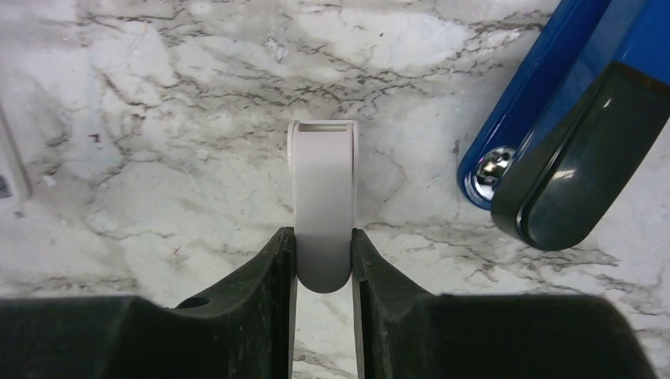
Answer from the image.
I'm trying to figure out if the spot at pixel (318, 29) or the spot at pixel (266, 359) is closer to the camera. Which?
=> the spot at pixel (266, 359)
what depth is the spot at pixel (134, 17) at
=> Somewhere near 162 mm.
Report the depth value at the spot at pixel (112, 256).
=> I'd say 219 mm.
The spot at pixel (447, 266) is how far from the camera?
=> I'd say 195 mm.
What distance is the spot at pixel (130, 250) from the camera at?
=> 215 mm or so.
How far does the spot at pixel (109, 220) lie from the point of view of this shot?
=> Roughly 209 mm.
